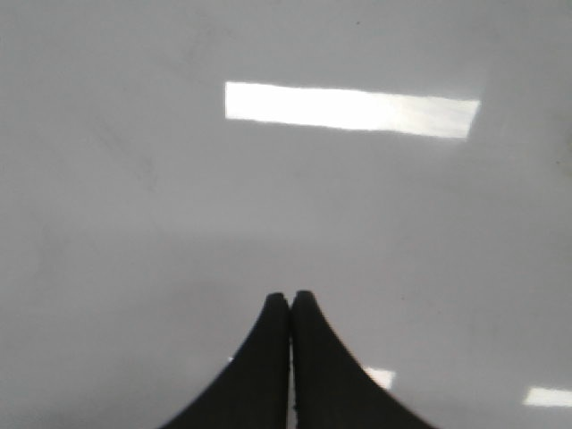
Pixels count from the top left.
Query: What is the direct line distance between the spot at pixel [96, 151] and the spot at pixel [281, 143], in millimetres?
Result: About 76 mm apart.
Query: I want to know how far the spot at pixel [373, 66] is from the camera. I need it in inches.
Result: About 7.4 in from the camera.
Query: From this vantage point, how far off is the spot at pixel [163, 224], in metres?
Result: Estimated at 0.174 m.
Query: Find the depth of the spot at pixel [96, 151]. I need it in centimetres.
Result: It's roughly 18.1 cm from the lens.
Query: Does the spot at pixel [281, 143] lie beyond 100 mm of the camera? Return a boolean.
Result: true
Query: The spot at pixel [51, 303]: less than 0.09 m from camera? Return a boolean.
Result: false
